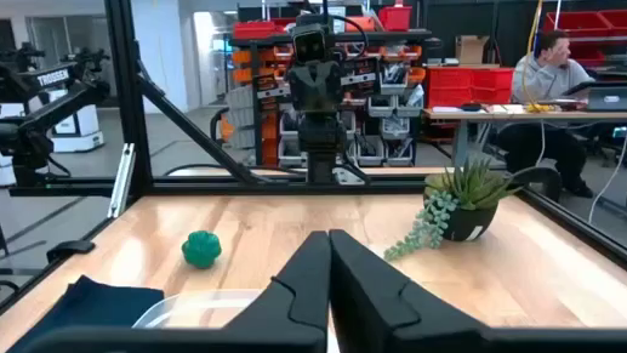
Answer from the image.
### Can you tell me which is farther away, point (500, 114) or point (461, 289)?
[A] point (461, 289) [B] point (500, 114)
[B]

### Can you tell me which is farther away, point (45, 24) or point (388, 85)?
[A] point (45, 24) [B] point (388, 85)
[A]

### Can you tell me which is farther away, point (397, 323) or point (370, 108)?
[A] point (370, 108) [B] point (397, 323)
[A]

### Estimate how far from the lens point (502, 94) is.
[A] 15.3 feet [B] 7.4 feet
[B]

### Could you tell me how far apart point (370, 108) and point (397, 323) really are?
[A] 3.0 feet [B] 10.3 feet [C] 4.6 feet [D] 6.9 feet
[D]

